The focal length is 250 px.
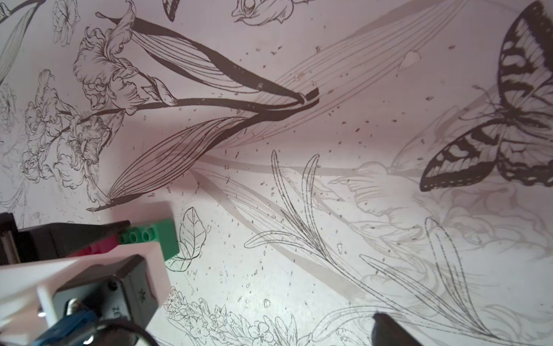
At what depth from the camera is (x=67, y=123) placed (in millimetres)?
276

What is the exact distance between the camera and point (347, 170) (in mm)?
164

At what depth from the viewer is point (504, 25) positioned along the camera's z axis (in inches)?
5.40

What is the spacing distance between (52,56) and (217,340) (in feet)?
1.16

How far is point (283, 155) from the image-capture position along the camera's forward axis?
179 mm

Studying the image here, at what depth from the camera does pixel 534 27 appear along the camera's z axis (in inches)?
5.26

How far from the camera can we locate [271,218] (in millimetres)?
183

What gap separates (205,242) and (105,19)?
23.3 centimetres

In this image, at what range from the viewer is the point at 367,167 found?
0.16 m

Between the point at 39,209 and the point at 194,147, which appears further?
the point at 39,209

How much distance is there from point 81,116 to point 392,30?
30.5 centimetres

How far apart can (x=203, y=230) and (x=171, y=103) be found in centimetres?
10.7

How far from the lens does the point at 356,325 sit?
0.535 feet

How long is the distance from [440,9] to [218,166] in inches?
6.34

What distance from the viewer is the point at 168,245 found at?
0.21 m

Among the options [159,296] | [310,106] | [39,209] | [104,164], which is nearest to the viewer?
[159,296]

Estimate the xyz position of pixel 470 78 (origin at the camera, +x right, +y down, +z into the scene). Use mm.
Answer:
(98, -45, 142)

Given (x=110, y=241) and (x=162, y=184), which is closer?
(x=110, y=241)

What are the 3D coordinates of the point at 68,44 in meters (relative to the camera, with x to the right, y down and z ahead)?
(-0.237, -0.136, 0.271)

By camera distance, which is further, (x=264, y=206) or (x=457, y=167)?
(x=264, y=206)

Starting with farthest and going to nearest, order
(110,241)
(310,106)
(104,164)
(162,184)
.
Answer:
1. (104,164)
2. (162,184)
3. (110,241)
4. (310,106)

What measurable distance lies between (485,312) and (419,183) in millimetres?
70

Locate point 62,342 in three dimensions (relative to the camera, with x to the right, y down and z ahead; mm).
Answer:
(-76, 56, 79)
